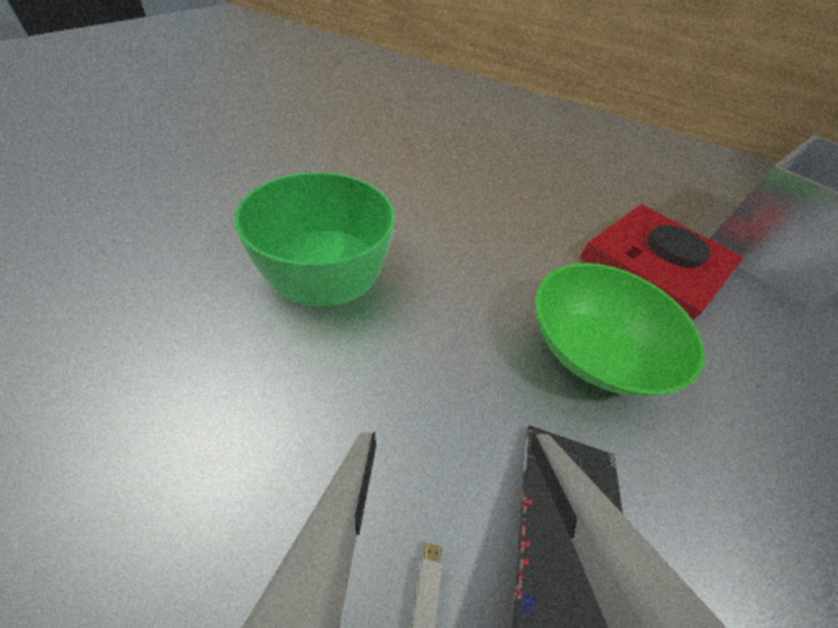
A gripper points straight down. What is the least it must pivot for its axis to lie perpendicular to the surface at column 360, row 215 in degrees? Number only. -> 77
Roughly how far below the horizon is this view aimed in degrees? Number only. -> 50
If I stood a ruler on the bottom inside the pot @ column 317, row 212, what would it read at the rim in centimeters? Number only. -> 4.9
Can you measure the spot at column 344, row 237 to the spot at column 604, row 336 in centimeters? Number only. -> 23.0
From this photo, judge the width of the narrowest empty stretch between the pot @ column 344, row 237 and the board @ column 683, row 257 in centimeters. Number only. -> 18.1
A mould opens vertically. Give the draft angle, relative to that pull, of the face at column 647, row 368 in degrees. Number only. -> 54
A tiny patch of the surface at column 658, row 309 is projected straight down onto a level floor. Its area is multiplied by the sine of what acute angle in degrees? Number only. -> 28
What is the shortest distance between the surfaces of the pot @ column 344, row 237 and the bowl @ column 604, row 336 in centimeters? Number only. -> 11.2
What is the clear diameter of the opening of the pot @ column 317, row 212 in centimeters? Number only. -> 10.6
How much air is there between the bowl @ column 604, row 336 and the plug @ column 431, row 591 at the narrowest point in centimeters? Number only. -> 12.7
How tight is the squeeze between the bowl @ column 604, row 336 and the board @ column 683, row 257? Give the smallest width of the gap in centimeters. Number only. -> 3.0
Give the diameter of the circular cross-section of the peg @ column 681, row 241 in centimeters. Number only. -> 5.1
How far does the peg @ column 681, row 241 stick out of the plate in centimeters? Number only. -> 0.9
